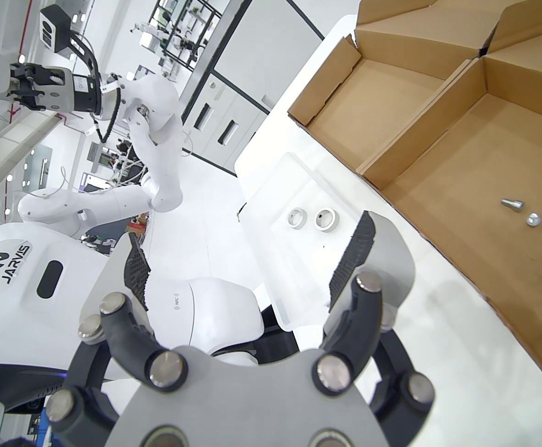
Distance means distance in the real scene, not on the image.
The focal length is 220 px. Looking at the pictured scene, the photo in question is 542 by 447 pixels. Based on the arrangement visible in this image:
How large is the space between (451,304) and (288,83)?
39.97 inches

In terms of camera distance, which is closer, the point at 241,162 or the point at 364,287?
the point at 364,287

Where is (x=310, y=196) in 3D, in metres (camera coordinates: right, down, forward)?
(0.084, -0.061, 0.518)

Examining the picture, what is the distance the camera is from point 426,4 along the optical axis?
48.8 cm

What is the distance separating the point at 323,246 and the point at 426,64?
0.375 meters

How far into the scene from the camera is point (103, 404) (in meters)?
0.056

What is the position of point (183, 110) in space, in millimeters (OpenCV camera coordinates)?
(-372, -471, 878)

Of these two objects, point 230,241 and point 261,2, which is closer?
point 261,2

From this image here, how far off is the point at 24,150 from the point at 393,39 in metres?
6.788

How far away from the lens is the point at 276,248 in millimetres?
561

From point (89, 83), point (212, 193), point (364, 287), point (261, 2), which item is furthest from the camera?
point (212, 193)

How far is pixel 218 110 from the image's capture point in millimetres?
906

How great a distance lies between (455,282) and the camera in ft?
0.937

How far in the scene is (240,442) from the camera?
0.047 meters

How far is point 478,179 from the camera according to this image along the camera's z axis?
29.6cm

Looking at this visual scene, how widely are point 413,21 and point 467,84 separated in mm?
228

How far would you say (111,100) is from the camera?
0.327m

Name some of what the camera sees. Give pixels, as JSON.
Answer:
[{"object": "nut", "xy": [533, 219]}]
